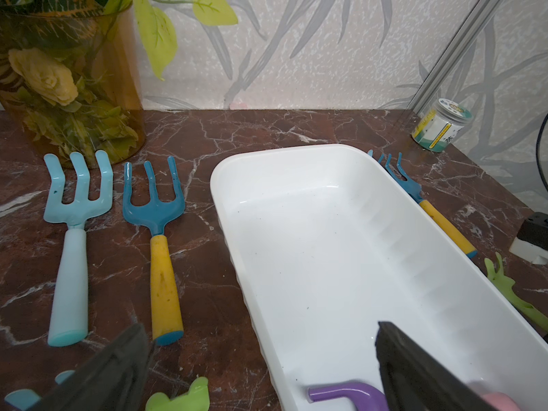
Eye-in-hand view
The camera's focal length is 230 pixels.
the wooden handle at (x=164, y=301) less than 20 centimeters from the end effector fingertips
=> yes
